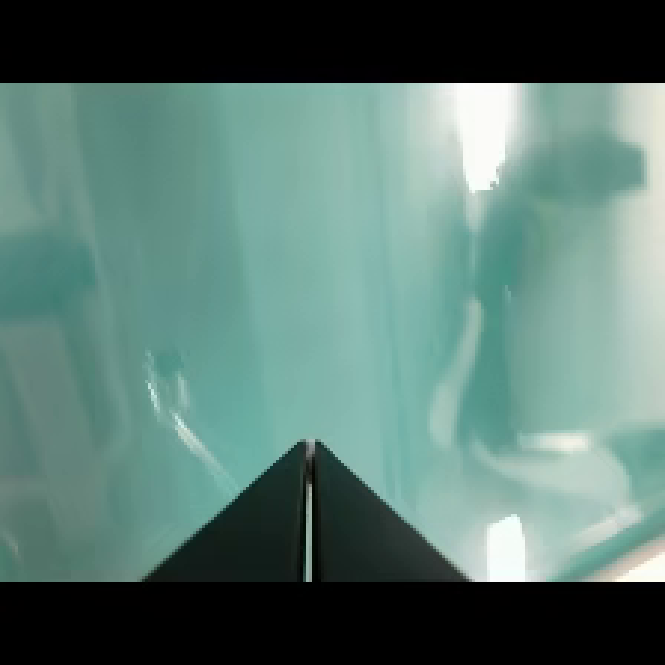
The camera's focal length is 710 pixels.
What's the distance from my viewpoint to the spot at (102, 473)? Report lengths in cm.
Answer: About 32.3cm.
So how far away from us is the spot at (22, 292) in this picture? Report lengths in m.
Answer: Approximately 0.289m.
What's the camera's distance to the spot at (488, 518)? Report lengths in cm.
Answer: The depth is 44.1cm.
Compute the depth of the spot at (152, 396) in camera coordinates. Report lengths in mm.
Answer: The depth is 324mm.
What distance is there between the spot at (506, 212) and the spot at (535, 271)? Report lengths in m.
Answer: The distance is about 0.043m.
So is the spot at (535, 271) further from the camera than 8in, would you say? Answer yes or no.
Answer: yes
